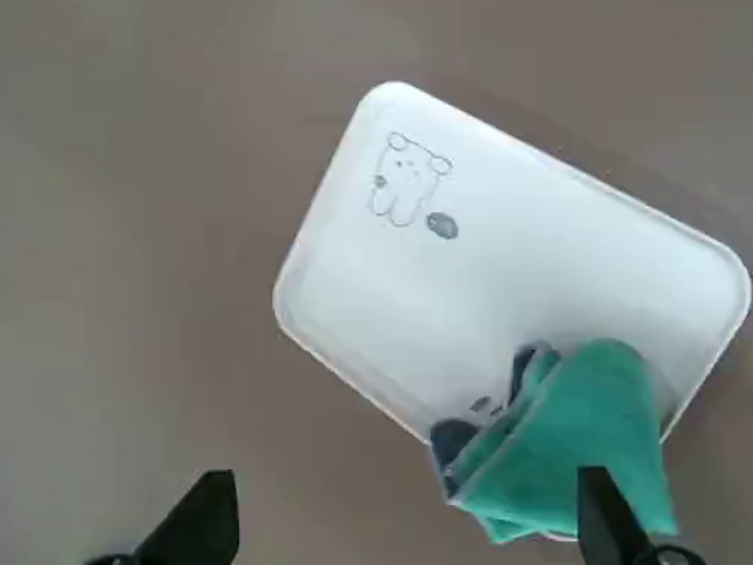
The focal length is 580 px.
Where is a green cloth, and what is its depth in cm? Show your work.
Position in the image: (583, 407)
Endpoints: (542, 349), (564, 534)
Size in pixels = √((564 - 542)² + (534 - 349)²) = 186 px
Actual size ≈ 11.0 cm
Distance = focal length · actual size / size in pixels = 580 · 11.0 / 186 = 34.3 cm
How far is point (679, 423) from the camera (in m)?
0.36
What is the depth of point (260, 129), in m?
0.50
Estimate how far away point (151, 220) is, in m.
0.55
